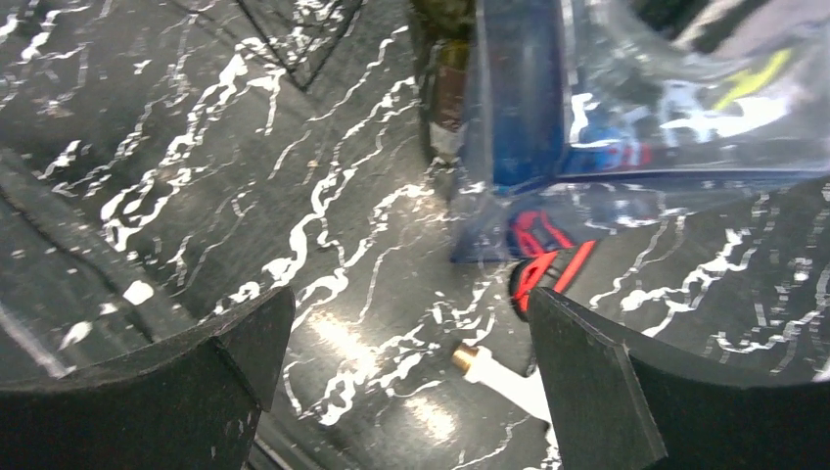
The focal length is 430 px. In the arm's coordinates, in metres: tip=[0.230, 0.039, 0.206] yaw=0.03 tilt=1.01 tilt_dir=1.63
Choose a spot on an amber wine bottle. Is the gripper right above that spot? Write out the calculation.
Amber wine bottle: pixel (441, 103)
Going straight down, the gripper lands at: (420, 295)
Offset right in the picture ≈ 0.015 m
Offset up in the picture ≈ 0.107 m
Picture right, in the arm's axes = (cos(yaw), sin(yaw)) = (cos(0.03), sin(0.03)) = (1.000, 0.030)
Picture up, in the arm's axes = (-sin(yaw), cos(yaw)) = (-0.030, 1.000)
Move = offset right · picture right + offset up · picture up = 0.015 · (1.000, 0.030) + 0.107 · (-0.030, 1.000) = (0.012, 0.107) m
Target = tip + move = (0.230, 0.039) + (0.012, 0.107) = (0.242, 0.146) m
Length of the move = √(0.012² + 0.107²) = 0.108 m
Lined up (within 0.02 m)? 0.108 ≥ 0.02, so no
